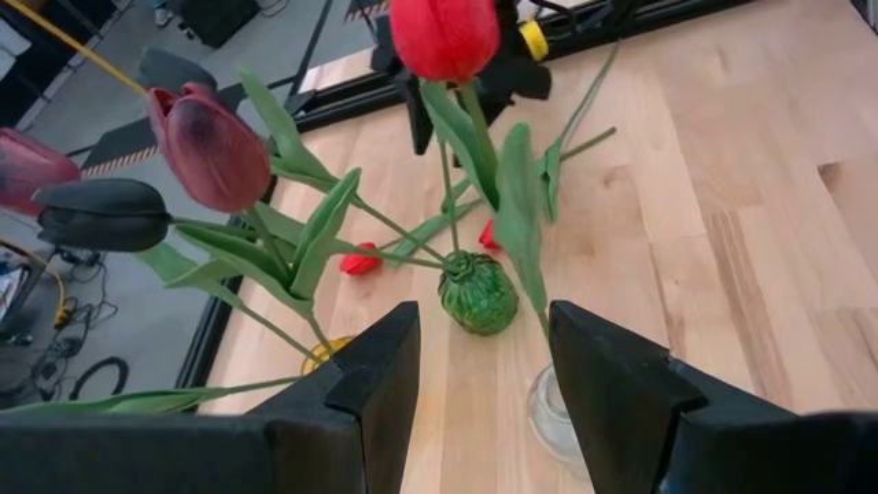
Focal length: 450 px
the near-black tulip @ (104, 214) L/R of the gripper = left
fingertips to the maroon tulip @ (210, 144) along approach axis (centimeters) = 5.5
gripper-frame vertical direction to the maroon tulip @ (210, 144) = up
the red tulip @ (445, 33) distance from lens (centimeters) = 14.3
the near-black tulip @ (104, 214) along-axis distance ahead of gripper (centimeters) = 8.3
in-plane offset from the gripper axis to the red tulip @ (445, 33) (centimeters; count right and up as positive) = (-0.9, 7.3)
